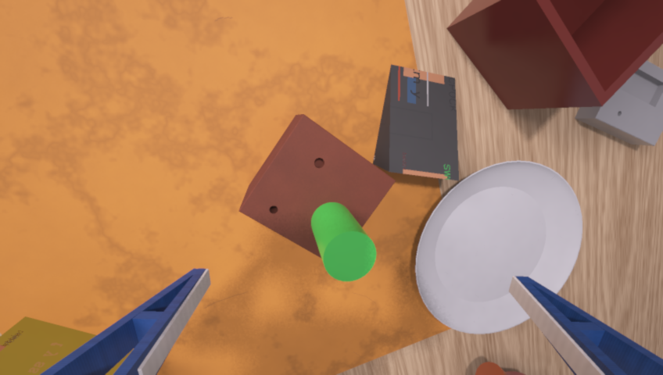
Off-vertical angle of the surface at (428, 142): 65°
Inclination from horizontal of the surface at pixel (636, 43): 90°
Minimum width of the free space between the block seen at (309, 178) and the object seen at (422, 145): 0.7 cm
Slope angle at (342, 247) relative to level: 0°
